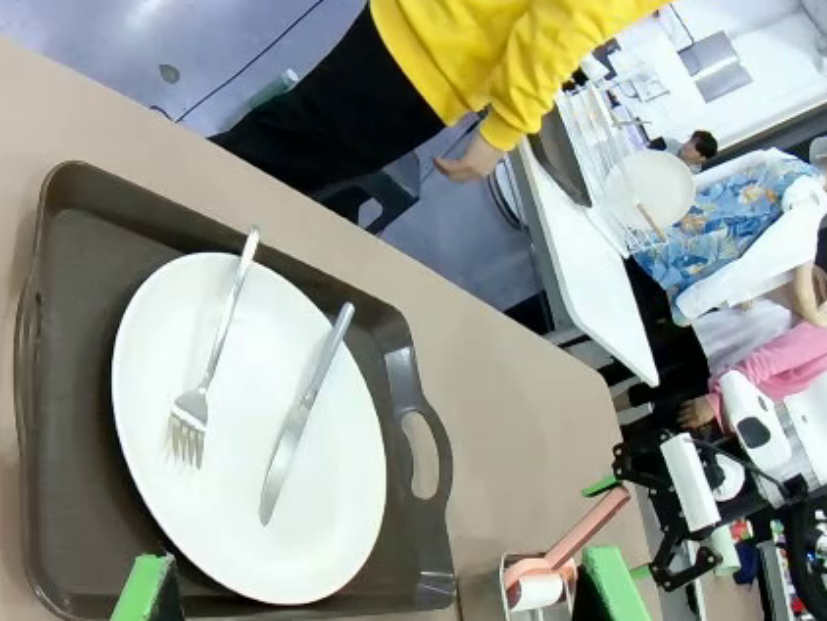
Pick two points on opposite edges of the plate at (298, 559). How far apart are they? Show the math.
Actual span ≈ 25.1 cm
Opposite edges: (166, 266), (330, 593)
Apparent span = sqrt((330 - 166)^2 + (593 - 266)^2) = 366 px
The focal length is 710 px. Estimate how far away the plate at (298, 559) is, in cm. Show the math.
Distance = focal length * actual span / apparent span = 710 * 25.1 / 366 = 48.7 cm
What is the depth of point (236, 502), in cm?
45.8
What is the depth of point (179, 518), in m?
0.409
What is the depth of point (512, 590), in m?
0.644
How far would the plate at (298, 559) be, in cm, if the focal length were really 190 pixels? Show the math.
Distance = focal length * actual span / apparent span = 190 * 25.1 / 366 = 13.0 cm
